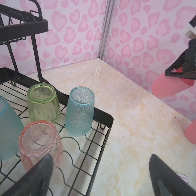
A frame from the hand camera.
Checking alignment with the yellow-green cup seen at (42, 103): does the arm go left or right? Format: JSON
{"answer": "left"}
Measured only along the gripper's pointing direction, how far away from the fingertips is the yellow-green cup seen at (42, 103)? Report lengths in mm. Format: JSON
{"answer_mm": 157}
